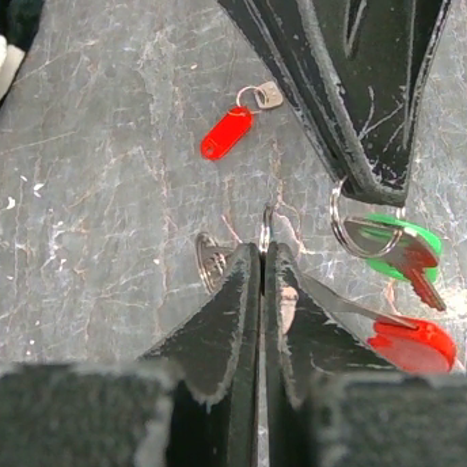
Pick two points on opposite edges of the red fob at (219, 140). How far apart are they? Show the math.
Actual size ≈ 4.9 cm
Endpoints: (203, 156), (249, 111)
Size in pixels = √((249 − 203)² + (156 − 111)²) = 64 px
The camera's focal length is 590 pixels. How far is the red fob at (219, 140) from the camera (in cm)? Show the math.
Distance from the camera = focal length × actual size / size in pixels = 590 × 4.9 / 64 = 45.2 cm
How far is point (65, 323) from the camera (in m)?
0.410
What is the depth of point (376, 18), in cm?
14.1
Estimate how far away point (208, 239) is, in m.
0.414
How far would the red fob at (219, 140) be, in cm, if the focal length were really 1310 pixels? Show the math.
Distance from the camera = focal length × actual size / size in pixels = 1310 × 4.9 / 64 = 100.3 cm
